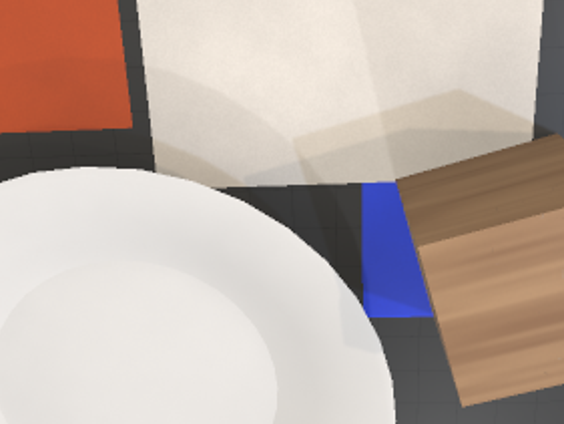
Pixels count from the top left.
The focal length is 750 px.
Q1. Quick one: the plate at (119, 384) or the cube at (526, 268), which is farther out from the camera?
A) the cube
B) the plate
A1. B

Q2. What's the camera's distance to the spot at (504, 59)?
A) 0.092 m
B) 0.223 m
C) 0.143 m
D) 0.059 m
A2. B

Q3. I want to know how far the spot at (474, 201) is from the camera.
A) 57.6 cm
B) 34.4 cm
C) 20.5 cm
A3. C

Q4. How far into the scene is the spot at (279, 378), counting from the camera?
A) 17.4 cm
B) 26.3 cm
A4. B

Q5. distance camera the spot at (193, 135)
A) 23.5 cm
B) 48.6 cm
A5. A

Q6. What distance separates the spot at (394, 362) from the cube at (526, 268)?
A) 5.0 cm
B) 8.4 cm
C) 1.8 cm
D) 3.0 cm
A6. B

